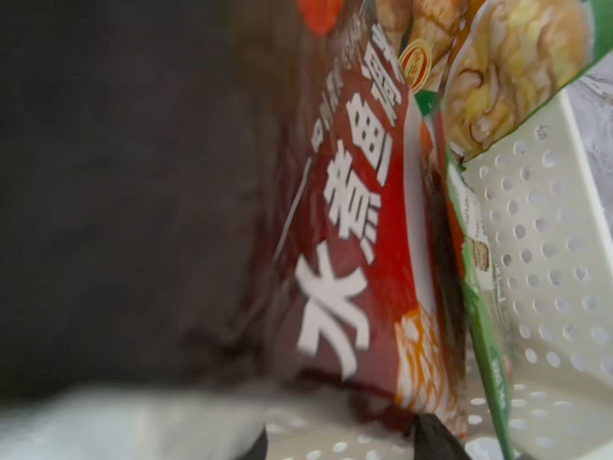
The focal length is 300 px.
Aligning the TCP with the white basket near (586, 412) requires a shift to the right.
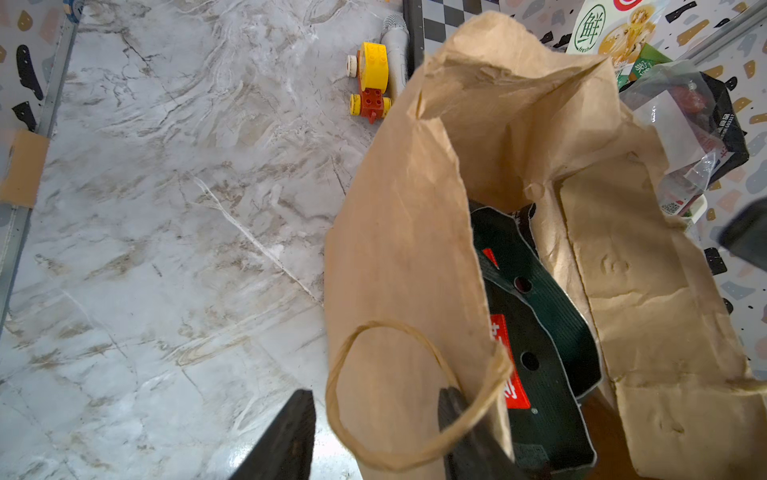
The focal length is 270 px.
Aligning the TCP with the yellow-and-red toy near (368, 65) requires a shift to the left.
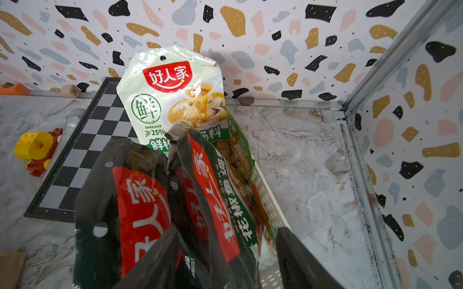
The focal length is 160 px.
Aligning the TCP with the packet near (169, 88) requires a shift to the left.
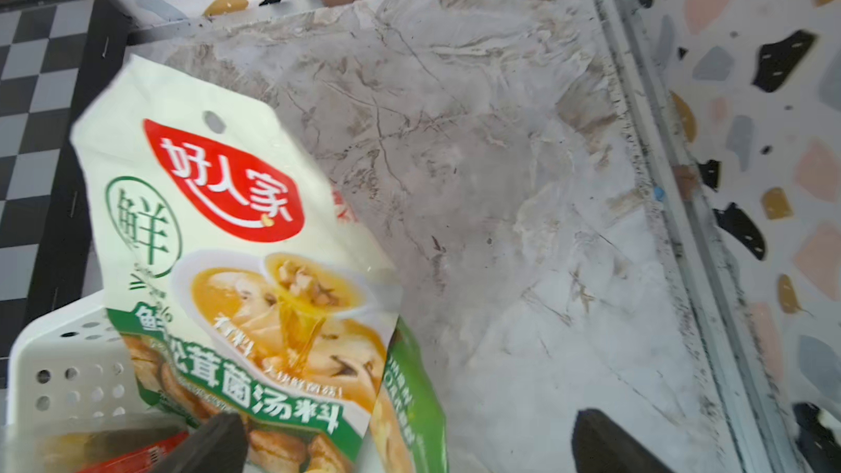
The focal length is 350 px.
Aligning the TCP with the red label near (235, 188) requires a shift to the left.
